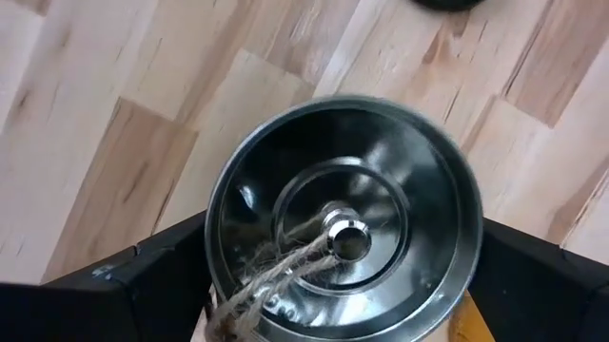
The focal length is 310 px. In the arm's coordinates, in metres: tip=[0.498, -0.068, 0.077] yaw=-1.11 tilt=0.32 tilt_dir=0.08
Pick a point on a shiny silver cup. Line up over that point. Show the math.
Shiny silver cup: at (343, 223)
Going straight down, the gripper lands at: (335, 226)
Error right in the picture ≈ -0.004 m
Error up in the picture ≈ 0.008 m
Picture right, in the arm's axes = (cos(yaw), sin(yaw)) = (cos(-1.11), sin(-1.11)) = (0.445, -0.896)
Picture up, in the arm's axes = (-sin(yaw), cos(yaw)) = (0.896, 0.445)
Move = error right * picture right + error up * picture up = -0.004 * (0.445, -0.896) + 0.008 * (0.896, 0.445) = (0.005, 0.007) m
Goal = tip + move = (0.498, -0.068) + (0.005, 0.007) = (0.503, -0.061) m
Distance to move = sqrt(0.005^2 + 0.007^2) = 0.009 m
Lined up before moving (within 0.02 m)? 0.009 < 0.02, so yes
